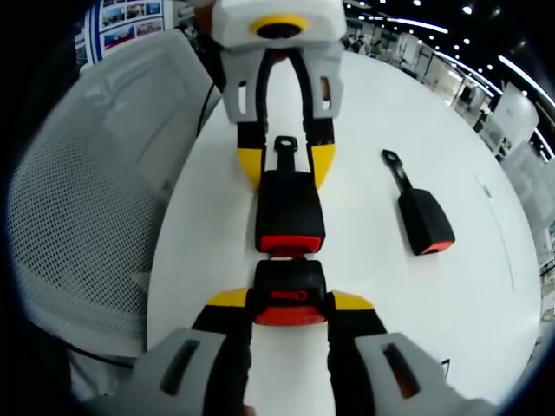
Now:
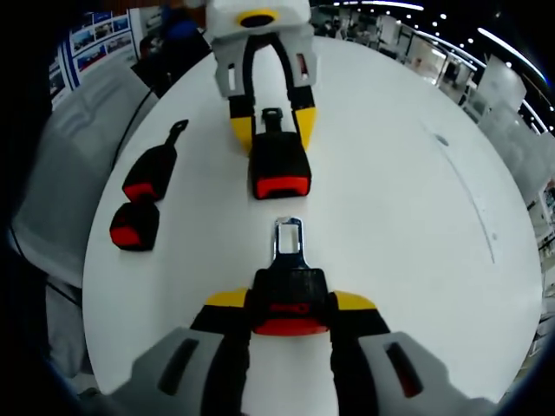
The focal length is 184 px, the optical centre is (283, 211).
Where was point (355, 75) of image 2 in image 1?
[417, 112]
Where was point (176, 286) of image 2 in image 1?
hidden
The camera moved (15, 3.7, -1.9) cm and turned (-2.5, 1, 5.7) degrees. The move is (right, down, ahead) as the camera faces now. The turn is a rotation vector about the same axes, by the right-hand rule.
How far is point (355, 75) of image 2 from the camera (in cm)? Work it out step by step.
Match in image 1: (417, 112)
Lens distortion: too large to triangulate
Depth by eye ≈ 37.9 cm
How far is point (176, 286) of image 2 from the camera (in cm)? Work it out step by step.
Match in image 1: hidden, so can't triangulate
Depth by eye ≈ 12.7 cm
